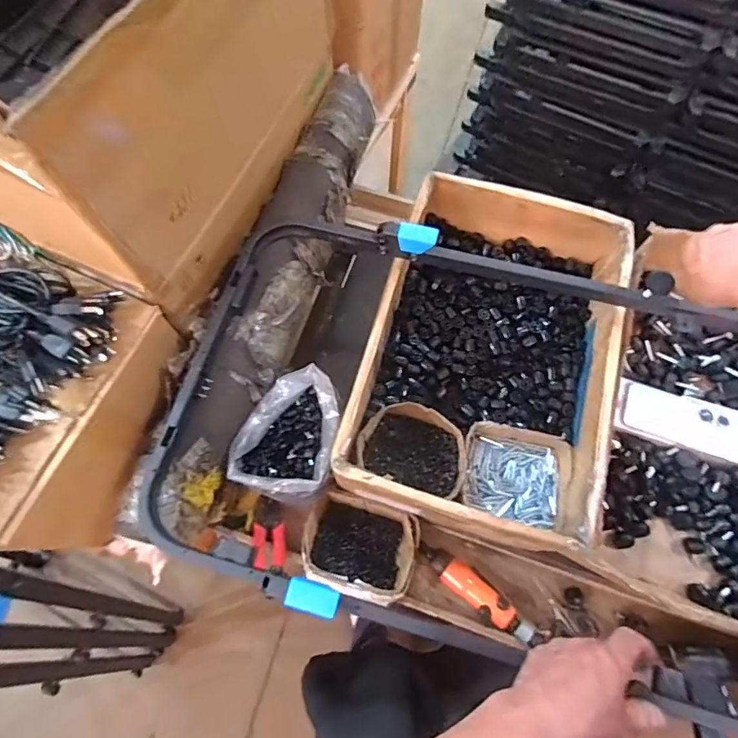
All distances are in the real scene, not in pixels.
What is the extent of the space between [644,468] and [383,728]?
54.3 centimetres

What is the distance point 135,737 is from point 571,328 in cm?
139.3

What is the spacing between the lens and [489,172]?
165.8cm

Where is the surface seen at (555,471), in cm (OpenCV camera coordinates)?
(28.9, 15.8, 73.8)

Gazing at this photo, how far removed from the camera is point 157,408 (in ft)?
2.243

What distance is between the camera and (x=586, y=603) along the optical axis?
2.555 ft

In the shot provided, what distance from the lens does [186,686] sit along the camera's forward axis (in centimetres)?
125.3

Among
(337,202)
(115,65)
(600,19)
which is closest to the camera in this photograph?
(115,65)

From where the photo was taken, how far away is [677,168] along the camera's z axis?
52.28 inches

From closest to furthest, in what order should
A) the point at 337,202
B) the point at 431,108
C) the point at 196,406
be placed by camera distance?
1. the point at 196,406
2. the point at 337,202
3. the point at 431,108

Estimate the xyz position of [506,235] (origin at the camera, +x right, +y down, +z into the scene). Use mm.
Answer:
(251, -243, 862)

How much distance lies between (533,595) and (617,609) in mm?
131

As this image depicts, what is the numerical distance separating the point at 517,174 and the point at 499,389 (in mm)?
1093

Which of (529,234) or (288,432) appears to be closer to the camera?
(288,432)

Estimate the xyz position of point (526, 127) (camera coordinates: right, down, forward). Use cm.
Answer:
(48.5, -74.7, 145.7)

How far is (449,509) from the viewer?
0.614 m

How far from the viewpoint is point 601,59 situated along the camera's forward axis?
47.39 inches

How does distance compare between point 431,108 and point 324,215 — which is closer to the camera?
point 324,215

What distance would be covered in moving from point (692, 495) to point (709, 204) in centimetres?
104.6

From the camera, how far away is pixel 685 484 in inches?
28.99

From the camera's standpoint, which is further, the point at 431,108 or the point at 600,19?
the point at 431,108

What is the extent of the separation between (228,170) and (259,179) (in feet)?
0.290

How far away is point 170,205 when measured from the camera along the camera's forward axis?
0.573 metres
